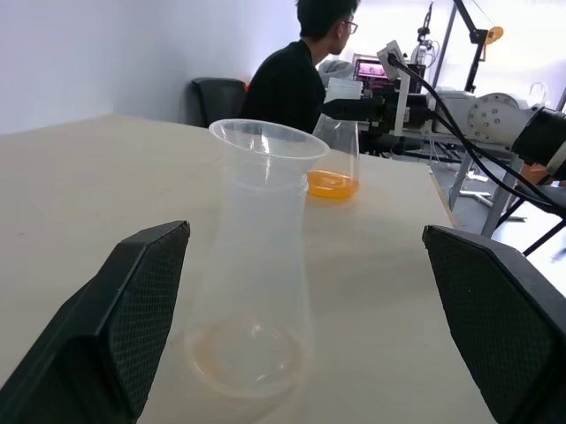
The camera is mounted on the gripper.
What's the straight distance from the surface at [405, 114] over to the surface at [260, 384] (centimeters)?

Approximately 31 centimeters

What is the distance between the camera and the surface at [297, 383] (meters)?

Approximately 0.21 meters

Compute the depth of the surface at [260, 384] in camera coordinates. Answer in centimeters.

Approximately 21 centimeters

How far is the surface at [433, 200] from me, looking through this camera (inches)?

Approximately 22 inches

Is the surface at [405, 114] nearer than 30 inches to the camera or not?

Yes

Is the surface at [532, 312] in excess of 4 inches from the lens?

No

